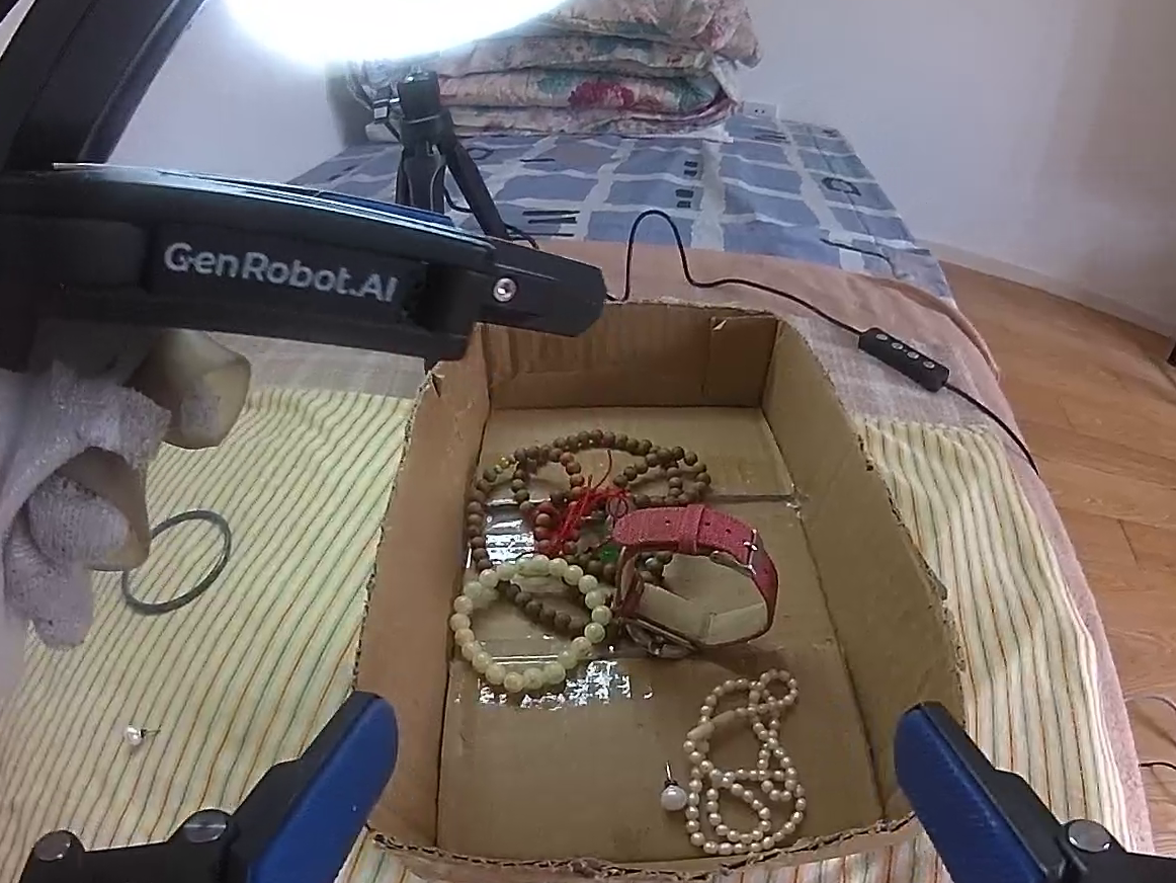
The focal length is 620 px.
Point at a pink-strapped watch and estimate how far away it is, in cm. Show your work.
Pixel: (671, 626)
Edge pixels: (617, 587), (775, 571)
Span in pixels = √((775 − 617)² + (587 − 571)²) = 159 px
Real span ≈ 5.8 cm
Distance = focal length × real span ÷ span in pixels = 620 × 5.8 ÷ 159 = 22.6 cm
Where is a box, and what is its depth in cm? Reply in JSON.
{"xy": [508, 790], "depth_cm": 19.4}
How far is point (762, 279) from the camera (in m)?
0.49
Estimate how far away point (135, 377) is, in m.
0.09
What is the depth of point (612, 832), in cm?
18.6
